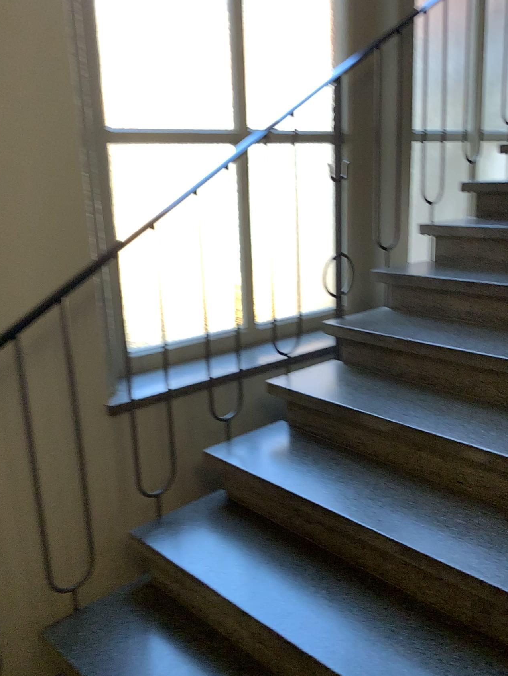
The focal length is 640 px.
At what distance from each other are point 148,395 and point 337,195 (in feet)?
4.68

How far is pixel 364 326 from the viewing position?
2.38m

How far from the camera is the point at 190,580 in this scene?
1.73 metres

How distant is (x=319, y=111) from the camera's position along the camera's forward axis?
9.40 ft

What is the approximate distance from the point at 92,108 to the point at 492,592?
175 centimetres

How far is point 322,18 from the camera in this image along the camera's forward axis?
2.85 metres

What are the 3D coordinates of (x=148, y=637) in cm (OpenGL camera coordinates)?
(-29, -82, -175)

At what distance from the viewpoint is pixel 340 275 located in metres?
2.97

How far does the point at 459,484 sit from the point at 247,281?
4.35ft

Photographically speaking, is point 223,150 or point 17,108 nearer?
point 17,108

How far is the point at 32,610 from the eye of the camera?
2135mm

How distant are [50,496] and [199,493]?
62cm

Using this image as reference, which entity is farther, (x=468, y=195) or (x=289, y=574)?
(x=468, y=195)

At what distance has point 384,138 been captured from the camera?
2961 millimetres

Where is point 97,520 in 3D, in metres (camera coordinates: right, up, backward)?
(-0.55, -0.65, -2.25)

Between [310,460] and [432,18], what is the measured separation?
6.93ft

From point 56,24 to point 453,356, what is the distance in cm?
159

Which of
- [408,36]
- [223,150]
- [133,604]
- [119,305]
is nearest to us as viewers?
[133,604]

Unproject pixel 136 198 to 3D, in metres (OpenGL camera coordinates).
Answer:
(-0.44, 0.53, -2.40)

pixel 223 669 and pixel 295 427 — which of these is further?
pixel 295 427

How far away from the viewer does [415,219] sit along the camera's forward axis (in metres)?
2.89

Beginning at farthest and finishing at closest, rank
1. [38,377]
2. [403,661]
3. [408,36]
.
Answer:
[408,36], [38,377], [403,661]

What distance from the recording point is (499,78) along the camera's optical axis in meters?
3.06
